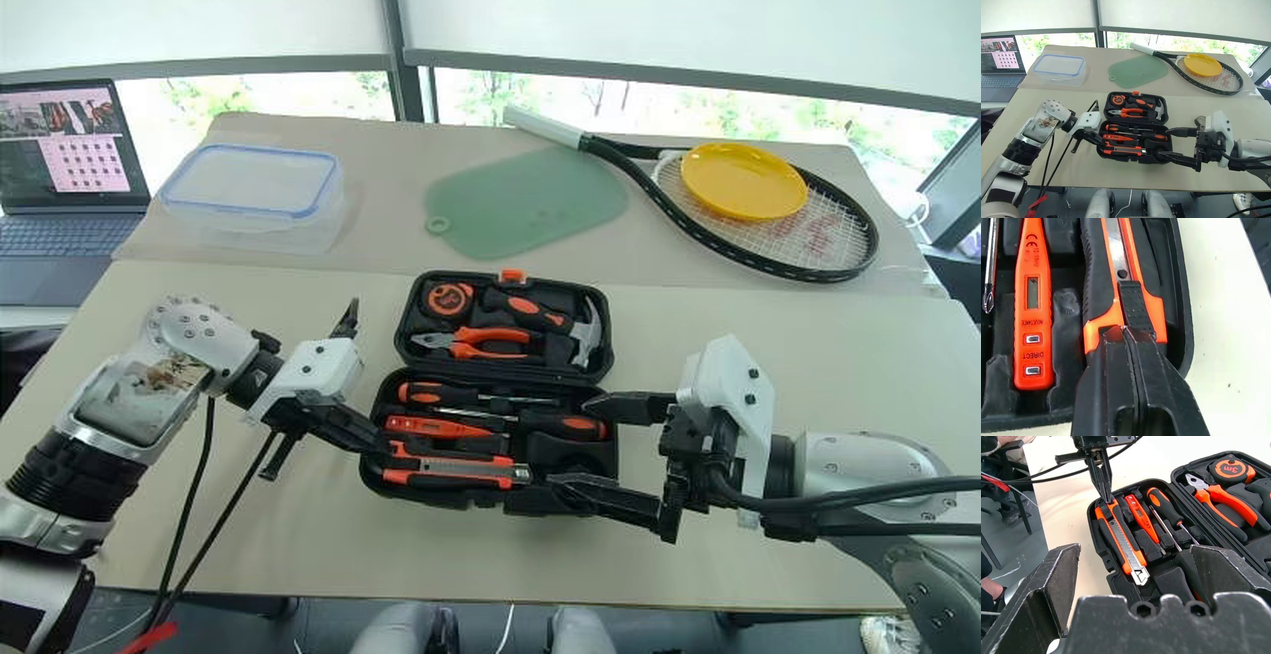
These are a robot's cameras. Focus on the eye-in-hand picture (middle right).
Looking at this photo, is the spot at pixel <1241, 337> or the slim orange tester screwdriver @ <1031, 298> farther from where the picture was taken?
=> The spot at pixel <1241, 337>
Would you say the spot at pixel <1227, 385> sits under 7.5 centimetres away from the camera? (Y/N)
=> N
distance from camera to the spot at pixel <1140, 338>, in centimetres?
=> 8.3 centimetres
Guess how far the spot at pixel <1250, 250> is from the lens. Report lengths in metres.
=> 0.184 metres
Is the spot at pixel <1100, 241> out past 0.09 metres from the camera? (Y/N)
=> Y
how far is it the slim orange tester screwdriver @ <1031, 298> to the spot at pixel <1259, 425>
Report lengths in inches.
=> 5.5 inches
